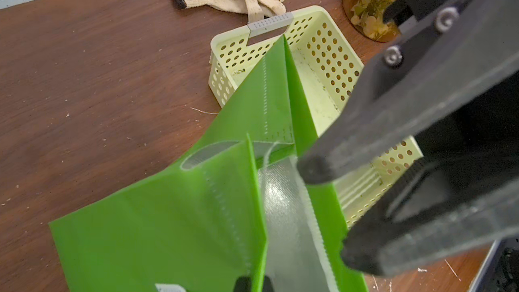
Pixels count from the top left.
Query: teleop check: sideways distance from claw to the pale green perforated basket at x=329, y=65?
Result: 5.7 inches right
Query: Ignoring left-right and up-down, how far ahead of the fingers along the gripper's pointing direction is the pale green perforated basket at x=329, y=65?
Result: 15.4 inches
